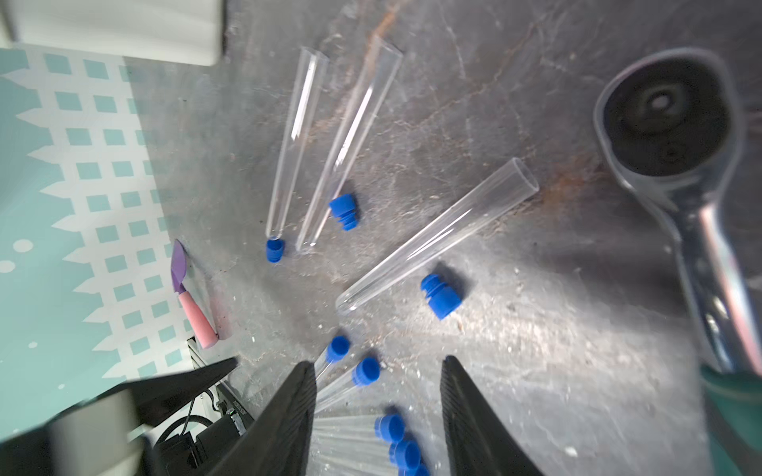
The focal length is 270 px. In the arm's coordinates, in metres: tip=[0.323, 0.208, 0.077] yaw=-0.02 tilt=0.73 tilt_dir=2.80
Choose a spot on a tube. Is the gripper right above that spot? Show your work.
Tube: pixel (509, 185)
Where the gripper would land: (444, 318)
Offset right in the picture ≈ 0.021 m
Offset up in the picture ≈ 0.061 m
Picture right, in the arm's axes = (cos(yaw), sin(yaw)) = (cos(-0.02), sin(-0.02)) = (1.000, -0.020)
Picture up, in the arm's axes = (-sin(yaw), cos(yaw)) = (0.020, 1.000)
Move = offset right × picture right + offset up × picture up = 0.021 × (1.000, -0.020) + 0.061 × (0.020, 1.000) = (0.022, 0.061) m
Target = tip + move = (0.323, 0.208) + (0.022, 0.061) = (0.345, 0.269) m
Distance to move = √(0.022² + 0.061²) = 0.065 m
Lined up (within 0.02 m)? 0.065 ≥ 0.02, so no
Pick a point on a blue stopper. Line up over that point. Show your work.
Blue stopper: pixel (443, 298)
Where the gripper would land: (444, 318)
Offset right in the picture ≈ -0.001 m
Offset up in the picture ≈ 0.009 m
Picture right, in the arm's axes = (cos(yaw), sin(yaw)) = (cos(-0.02), sin(-0.02)) = (1.000, -0.020)
Picture up, in the arm's axes = (-sin(yaw), cos(yaw)) = (0.020, 1.000)
Move = offset right × picture right + offset up × picture up = -0.001 × (1.000, -0.020) + 0.009 × (0.020, 1.000) = (-0.001, 0.009) m
Target = tip + move = (0.323, 0.208) + (-0.001, 0.009) = (0.322, 0.217) m
Distance to move = √((-0.001)² + 0.009²) = 0.009 m
Lined up to begin with (within 0.02 m)? 0.009 < 0.02, so yes
